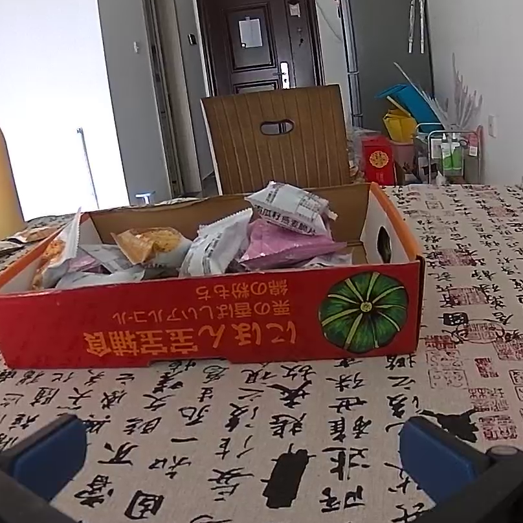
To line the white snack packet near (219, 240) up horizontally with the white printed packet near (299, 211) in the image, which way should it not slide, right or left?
left
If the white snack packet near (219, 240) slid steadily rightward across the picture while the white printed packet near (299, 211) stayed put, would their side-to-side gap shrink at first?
yes
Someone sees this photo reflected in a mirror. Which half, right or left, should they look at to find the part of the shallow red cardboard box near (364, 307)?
left
